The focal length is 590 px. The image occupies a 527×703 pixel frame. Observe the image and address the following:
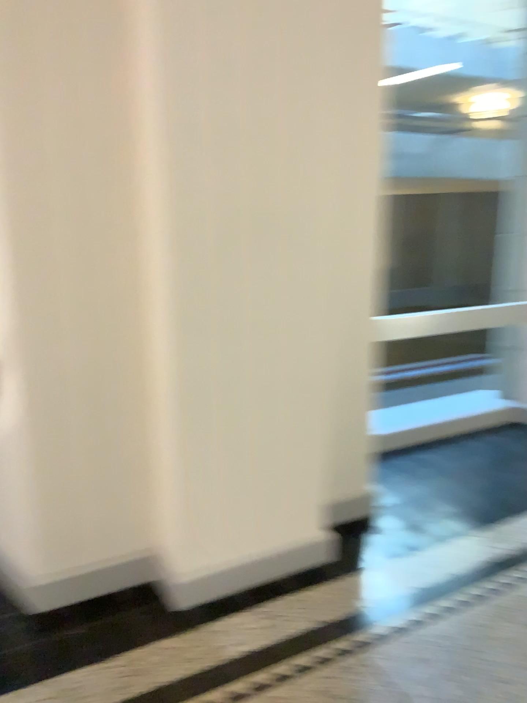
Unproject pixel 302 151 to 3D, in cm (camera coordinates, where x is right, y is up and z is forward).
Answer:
(14, 73, 217)

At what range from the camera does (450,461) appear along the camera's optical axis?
11.7 feet

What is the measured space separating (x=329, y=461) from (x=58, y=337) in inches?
54.7

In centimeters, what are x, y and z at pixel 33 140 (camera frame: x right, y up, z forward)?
(-77, 69, 194)

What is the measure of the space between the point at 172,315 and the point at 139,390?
1.36ft

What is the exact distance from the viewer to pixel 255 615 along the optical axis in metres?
2.21

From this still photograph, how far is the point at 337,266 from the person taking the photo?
104 inches

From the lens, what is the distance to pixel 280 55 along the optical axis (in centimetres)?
205

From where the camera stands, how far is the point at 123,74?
6.72 feet

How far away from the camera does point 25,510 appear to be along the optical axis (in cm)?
218

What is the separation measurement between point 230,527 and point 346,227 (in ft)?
4.56

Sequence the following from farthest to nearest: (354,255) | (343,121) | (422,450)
(422,450)
(354,255)
(343,121)

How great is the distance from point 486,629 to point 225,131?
6.58 ft

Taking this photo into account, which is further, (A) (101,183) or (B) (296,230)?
(B) (296,230)

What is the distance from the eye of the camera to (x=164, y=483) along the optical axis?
2199 mm

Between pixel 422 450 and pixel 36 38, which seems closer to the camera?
pixel 36 38

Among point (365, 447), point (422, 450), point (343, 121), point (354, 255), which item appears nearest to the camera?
point (343, 121)

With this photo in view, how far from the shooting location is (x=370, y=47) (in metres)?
2.60

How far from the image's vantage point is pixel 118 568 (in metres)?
2.38

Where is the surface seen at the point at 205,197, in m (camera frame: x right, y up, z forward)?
(-0.20, 0.52, 2.03)

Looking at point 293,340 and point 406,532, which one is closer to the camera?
point 293,340

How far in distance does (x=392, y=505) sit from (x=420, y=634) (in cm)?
96

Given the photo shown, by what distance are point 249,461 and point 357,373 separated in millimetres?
813
